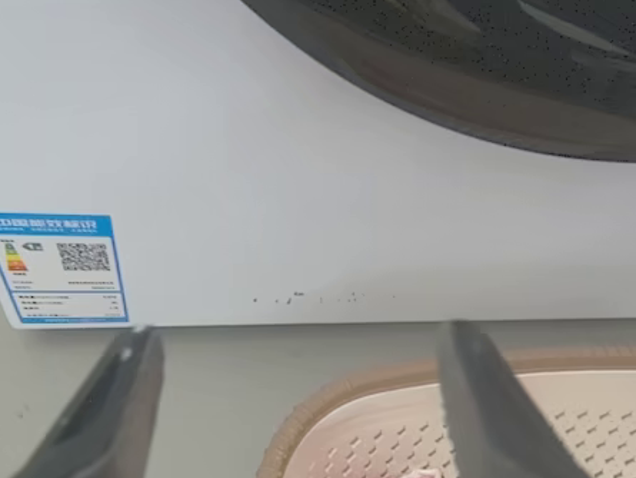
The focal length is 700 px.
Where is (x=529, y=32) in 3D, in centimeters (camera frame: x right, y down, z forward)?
(8.1, -7.9, 27.4)

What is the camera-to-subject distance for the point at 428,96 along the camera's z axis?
0.285 meters

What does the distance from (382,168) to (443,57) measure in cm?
10.0

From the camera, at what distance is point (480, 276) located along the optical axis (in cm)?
46.3

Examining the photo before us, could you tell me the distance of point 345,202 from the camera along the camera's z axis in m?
0.389

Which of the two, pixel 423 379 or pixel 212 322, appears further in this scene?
pixel 212 322

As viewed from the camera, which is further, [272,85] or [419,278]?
[419,278]

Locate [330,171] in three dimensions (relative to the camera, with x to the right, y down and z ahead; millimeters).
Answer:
(7, -35, 367)

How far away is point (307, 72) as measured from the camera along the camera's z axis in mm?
314

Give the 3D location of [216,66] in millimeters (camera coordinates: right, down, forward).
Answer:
(-43, -73, 307)

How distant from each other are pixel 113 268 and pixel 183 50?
16.4 cm

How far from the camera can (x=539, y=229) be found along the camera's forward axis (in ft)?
1.400

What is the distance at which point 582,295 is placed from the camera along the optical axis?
1.620 ft

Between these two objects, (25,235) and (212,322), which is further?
(212,322)

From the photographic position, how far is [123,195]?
0.366 metres

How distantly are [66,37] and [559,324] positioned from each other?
0.400 meters

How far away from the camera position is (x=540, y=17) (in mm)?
272

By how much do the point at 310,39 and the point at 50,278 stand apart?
24.3cm

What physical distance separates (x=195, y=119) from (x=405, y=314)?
0.744 feet

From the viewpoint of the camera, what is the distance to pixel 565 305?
50.2 cm

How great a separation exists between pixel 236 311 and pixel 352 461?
0.142 meters
